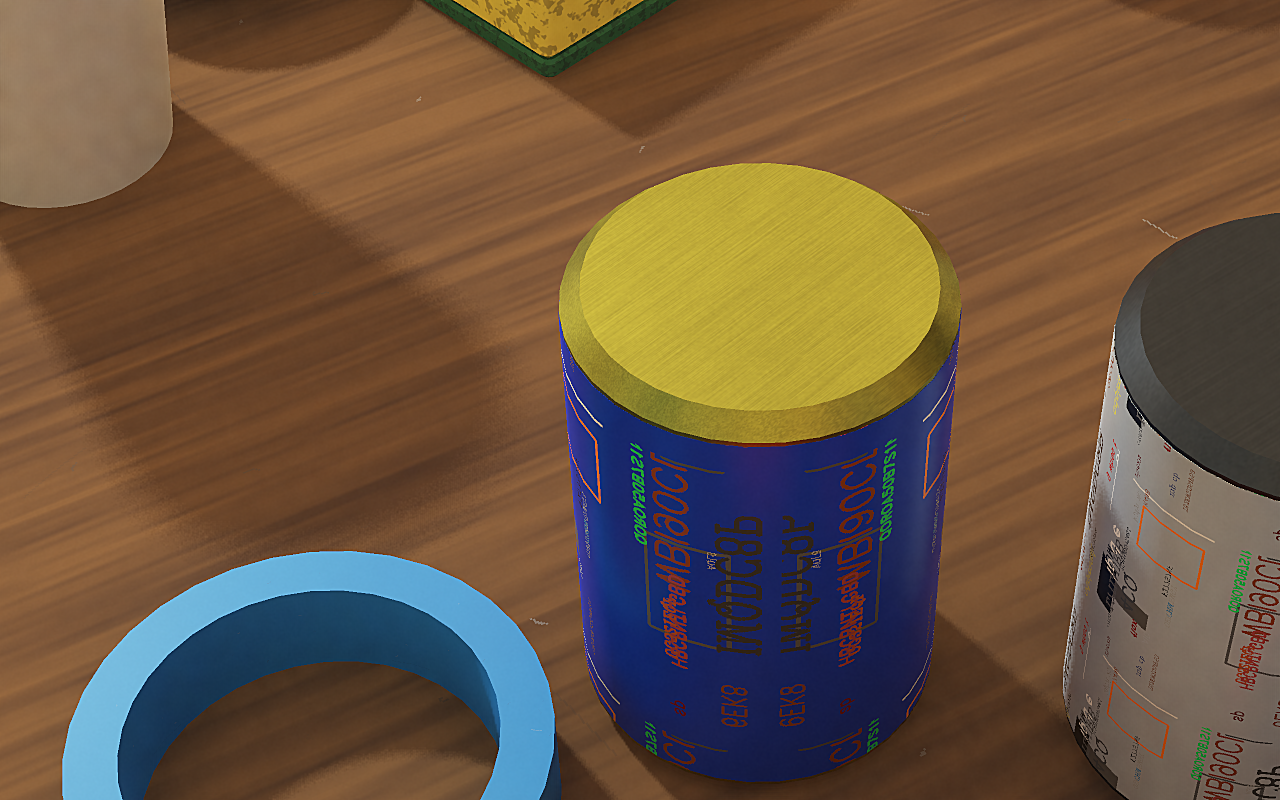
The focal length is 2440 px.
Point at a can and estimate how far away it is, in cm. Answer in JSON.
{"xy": [759, 465], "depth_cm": 42.8}
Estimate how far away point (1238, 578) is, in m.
0.429
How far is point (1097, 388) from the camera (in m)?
0.577
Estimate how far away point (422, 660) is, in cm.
51.9
